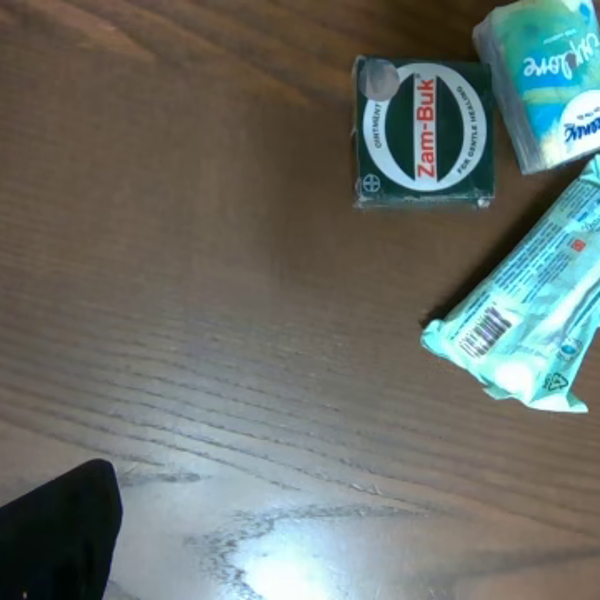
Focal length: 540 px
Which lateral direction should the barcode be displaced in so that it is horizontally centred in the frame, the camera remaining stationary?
left
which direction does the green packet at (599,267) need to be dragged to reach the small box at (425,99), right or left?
left
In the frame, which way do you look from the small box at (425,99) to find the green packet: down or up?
down
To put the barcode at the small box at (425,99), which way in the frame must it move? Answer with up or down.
up
